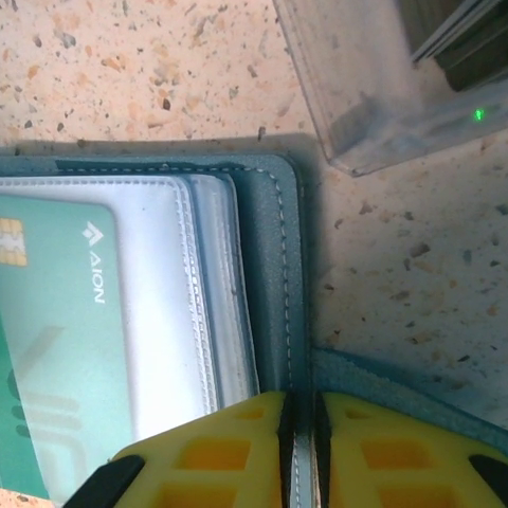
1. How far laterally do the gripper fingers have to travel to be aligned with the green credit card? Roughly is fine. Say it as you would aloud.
seven centimetres to the left
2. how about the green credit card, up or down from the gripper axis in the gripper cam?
down
